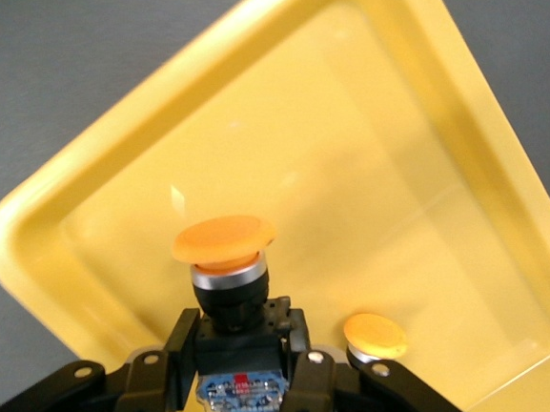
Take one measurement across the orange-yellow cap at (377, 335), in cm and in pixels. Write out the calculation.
True size ~ 3.6 cm
Opposite edges: (345, 335), (405, 335)
Apparent size = 405 - 345 = 60 px
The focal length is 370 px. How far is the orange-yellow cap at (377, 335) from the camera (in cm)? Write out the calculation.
Distance = focal length * true size / apparent size = 370 * 3.6 / 60 = 22.2 cm
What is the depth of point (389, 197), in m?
0.225
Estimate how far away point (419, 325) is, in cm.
24.9
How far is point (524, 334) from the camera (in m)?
0.256
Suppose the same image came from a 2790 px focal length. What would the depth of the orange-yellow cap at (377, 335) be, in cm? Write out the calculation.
Distance = focal length * true size / apparent size = 2790 * 3.6 / 60 = 167.4 cm
